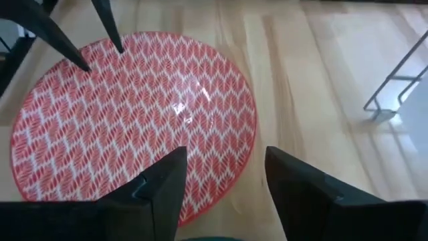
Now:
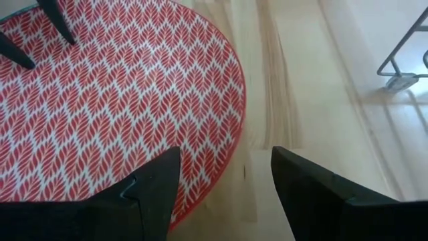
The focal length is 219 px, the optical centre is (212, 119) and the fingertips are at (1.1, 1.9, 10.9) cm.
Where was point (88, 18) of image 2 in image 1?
[132, 51]
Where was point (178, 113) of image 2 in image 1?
[206, 127]
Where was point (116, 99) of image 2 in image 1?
[158, 116]
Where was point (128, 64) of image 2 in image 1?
[165, 89]
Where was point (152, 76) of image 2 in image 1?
[184, 99]
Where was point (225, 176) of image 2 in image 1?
[246, 174]
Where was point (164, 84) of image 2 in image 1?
[194, 105]
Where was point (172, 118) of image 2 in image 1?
[202, 131]
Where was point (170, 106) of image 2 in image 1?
[200, 122]
